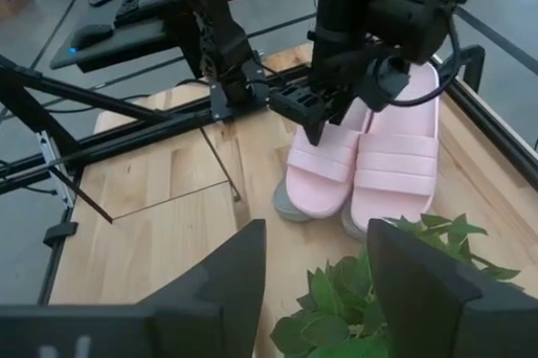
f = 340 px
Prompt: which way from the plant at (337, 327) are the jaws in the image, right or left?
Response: Left

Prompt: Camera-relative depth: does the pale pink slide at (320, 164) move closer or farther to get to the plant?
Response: Closer

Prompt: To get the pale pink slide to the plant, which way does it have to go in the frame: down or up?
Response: Down

